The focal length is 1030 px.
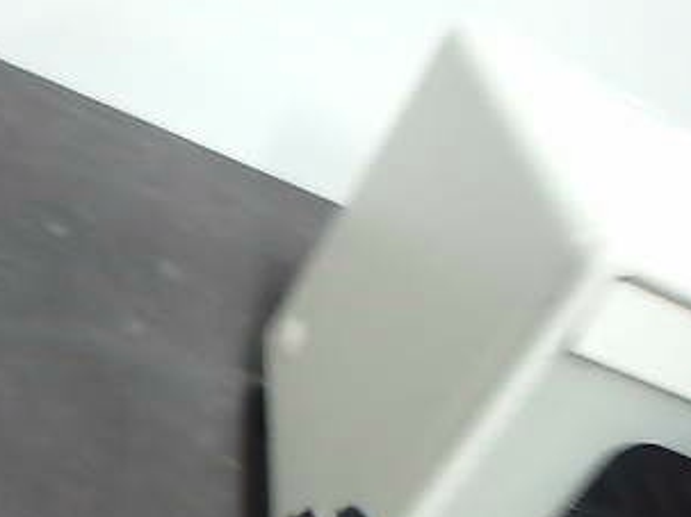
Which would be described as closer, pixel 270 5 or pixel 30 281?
pixel 30 281

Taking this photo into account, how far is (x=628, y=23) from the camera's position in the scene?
73.1 cm

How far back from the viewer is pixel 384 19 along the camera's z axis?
71.0 cm

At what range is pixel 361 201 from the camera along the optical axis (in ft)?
1.400

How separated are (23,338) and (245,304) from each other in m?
0.151

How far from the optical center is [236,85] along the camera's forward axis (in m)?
0.722

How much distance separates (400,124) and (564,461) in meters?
0.176

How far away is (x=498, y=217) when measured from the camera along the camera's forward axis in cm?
30.2

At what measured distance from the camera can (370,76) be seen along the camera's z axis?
0.730 m

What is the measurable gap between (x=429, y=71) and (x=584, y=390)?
175 mm

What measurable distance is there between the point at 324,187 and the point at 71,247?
0.266m

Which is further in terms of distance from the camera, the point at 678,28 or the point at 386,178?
the point at 678,28

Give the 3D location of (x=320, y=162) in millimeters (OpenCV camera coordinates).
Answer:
(-18, -70, 758)

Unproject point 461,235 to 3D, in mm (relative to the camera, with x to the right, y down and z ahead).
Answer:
(36, -7, 322)

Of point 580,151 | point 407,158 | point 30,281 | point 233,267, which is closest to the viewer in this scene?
point 580,151

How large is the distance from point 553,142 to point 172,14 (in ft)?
1.453

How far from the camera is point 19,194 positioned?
55.8cm

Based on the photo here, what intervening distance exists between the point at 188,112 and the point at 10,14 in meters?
0.131

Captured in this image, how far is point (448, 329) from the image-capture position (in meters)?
0.306

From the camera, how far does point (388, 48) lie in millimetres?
721

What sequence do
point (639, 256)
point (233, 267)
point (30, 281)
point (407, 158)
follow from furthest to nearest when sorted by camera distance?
1. point (233, 267)
2. point (30, 281)
3. point (407, 158)
4. point (639, 256)

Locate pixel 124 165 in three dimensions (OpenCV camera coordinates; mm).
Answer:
(-140, -59, 655)

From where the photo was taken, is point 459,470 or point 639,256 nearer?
point 639,256
